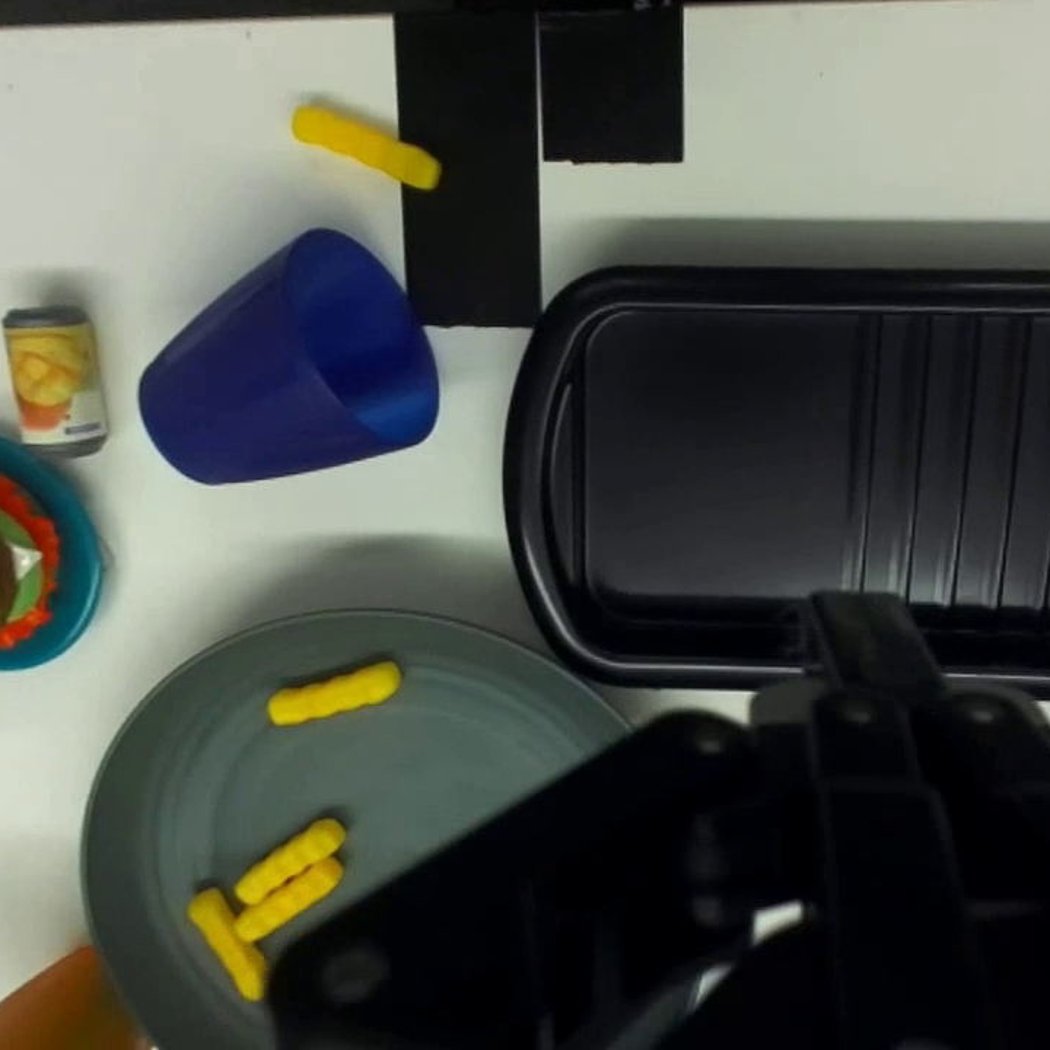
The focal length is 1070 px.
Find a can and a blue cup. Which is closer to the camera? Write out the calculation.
Can: pixel (48, 330), depth ~ 38.6 cm
Blue cup: pixel (289, 388), depth ~ 33.3 cm
Compare the depths: 33.3 < 38.6
Closer to the camera: blue cup
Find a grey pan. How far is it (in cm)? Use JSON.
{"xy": [218, 782], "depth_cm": 44.7}
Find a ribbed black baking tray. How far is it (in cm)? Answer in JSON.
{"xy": [950, 439], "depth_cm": 39.6}
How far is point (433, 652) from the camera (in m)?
0.425
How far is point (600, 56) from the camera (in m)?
0.371
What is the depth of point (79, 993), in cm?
44.0
